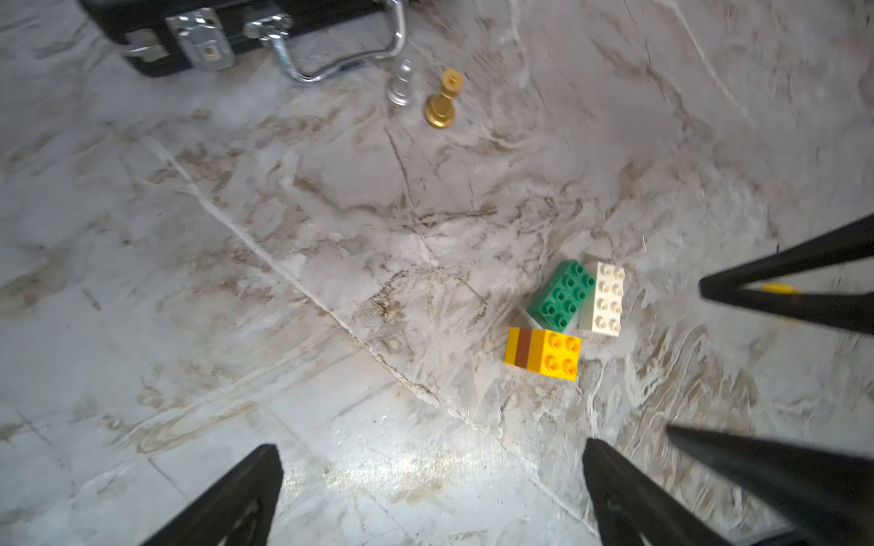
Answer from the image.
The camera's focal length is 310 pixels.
- end effector tip to the green brick at (569, 287) distance: 23.2 centimeters
- fingertips → the white studded lego brick at (602, 308): 25.7 centimeters
